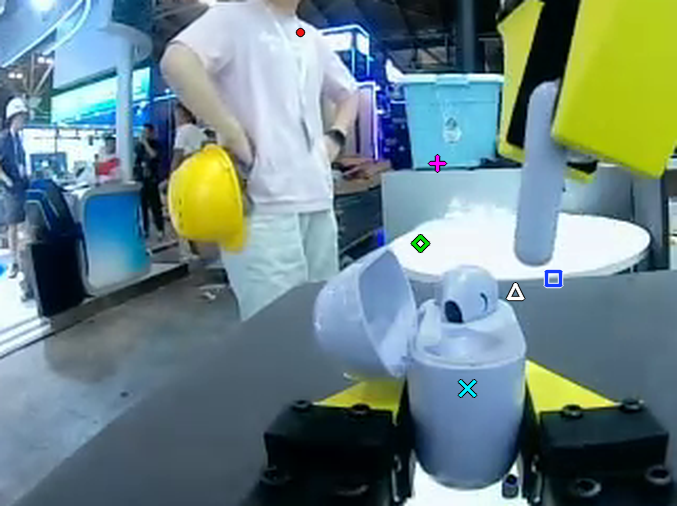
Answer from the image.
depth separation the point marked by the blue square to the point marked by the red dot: 462 millimetres.
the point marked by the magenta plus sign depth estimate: 1399 millimetres.
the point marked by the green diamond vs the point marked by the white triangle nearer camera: The point marked by the white triangle.
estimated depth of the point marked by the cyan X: 85 millimetres.
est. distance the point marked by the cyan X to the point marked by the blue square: 588 millimetres.
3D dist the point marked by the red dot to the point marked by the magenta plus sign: 620 millimetres.
